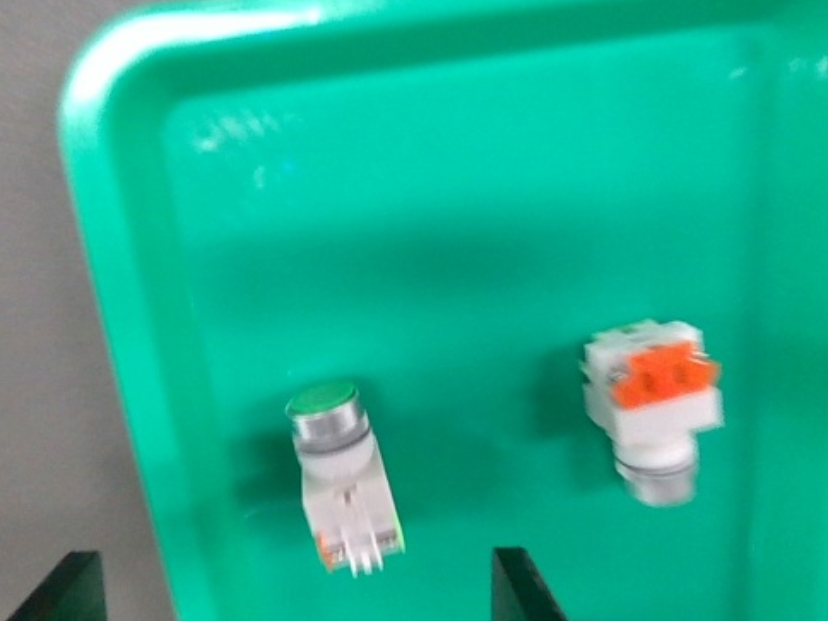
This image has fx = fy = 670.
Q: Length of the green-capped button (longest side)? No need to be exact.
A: 3 inches
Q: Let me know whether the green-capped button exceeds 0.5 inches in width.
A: Yep
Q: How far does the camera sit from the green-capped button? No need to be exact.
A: 9 inches
